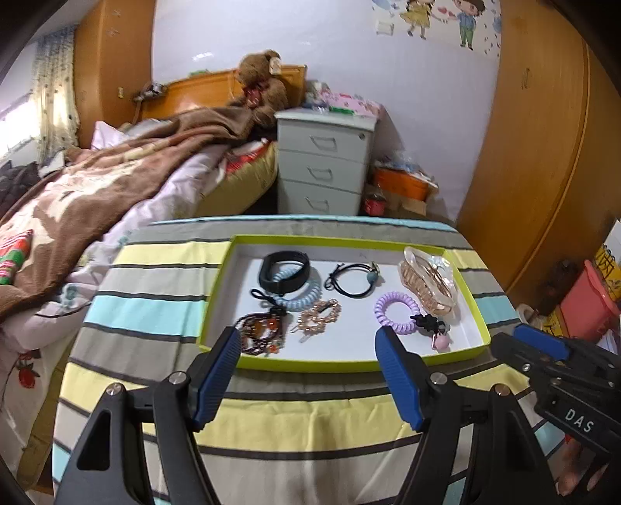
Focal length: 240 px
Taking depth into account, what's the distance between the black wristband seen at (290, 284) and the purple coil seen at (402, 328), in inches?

4.8 in.

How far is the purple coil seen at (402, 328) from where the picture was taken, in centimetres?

22.2 cm.

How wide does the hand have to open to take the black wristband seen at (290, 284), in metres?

0.052 m.

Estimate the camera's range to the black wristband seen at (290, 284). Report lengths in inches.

9.3 in.

